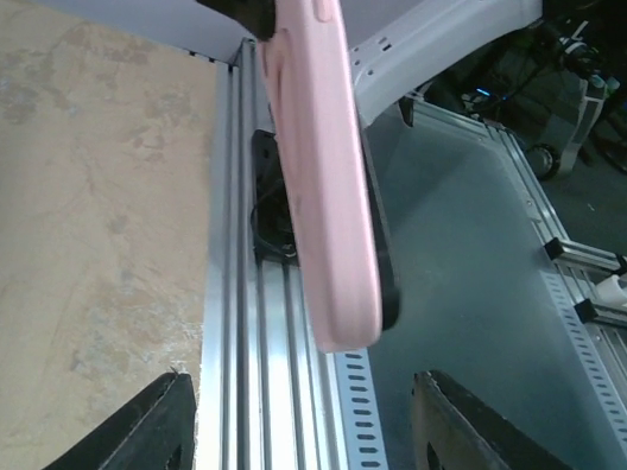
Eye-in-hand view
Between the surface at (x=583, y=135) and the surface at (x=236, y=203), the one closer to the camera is the surface at (x=236, y=203).
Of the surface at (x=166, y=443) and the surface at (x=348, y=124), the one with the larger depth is the surface at (x=348, y=124).
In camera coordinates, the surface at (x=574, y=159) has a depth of seventy-one inches.
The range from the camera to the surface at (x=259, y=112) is twenty-five inches.
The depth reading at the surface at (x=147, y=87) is twenty-two inches.
